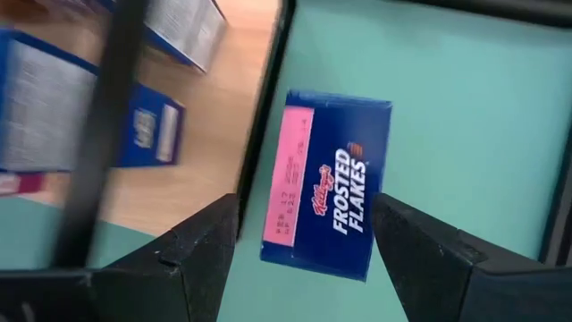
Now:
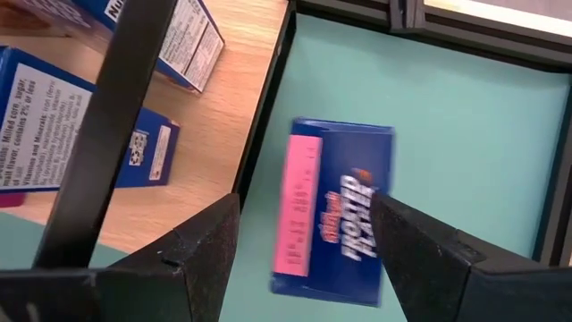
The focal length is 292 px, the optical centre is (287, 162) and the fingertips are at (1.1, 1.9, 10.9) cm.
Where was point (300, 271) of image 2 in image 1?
[288, 241]
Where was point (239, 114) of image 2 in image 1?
[244, 91]
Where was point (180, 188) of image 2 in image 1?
[190, 169]
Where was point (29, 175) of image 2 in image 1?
[44, 157]
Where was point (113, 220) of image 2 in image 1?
[129, 202]
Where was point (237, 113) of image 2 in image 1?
[241, 90]
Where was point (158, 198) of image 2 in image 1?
[170, 179]
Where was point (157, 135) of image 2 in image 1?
[163, 116]
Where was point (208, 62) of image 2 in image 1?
[211, 39]
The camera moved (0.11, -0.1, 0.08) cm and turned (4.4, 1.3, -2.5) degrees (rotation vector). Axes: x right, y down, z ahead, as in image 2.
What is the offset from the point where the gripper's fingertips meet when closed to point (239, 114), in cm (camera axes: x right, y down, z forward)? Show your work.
In image 1: (244, 91)
Lens distortion: small
With the camera's turn undone = (244, 91) rotated by (-4.4, -1.3, 2.5) degrees = (241, 112)
Shift in x = 241 − 239 = 2 px, too small to triangulate
Depth ≈ 20.4 cm
Right of the camera = (x − centre x) × depth / focal length = (239 − 287) × 20.4 / 292 = -3.4 cm
Down from the camera = (y − centre y) × depth / focal length = (114 − 162) × 20.4 / 292 = -3.4 cm
From the fingertips = (right, down, depth) − fingertips = (-3.4, -3.4, 20.4) − (1.1, 1.9, 10.9) = (-4.5, -5.3, 9.5) cm
If I closed now, would that point be between the fingertips? no
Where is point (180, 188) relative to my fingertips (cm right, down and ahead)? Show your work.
In image 1: (190, 169)
Lens distortion: small
With the camera's turn undone = (190, 169) rotated by (-4.4, -1.3, 2.5) degrees = (181, 187)
Shift in x = 181 − 180 = 1 px, too small to triangulate
Depth ≈ 20.5 cm
Right of the camera = (x − centre x) × depth / focal length = (180 − 287) × 20.5 / 292 = -7.5 cm
Down from the camera = (y − centre y) × depth / focal length = (188 − 162) × 20.5 / 292 = 1.8 cm
From the fingertips = (right, down, depth) − fingertips = (-7.5, 1.8, 20.5) − (1.1, 1.9, 10.9) = (-8.6, -0.1, 9.6) cm
If I closed now, would that point be between the fingertips? no
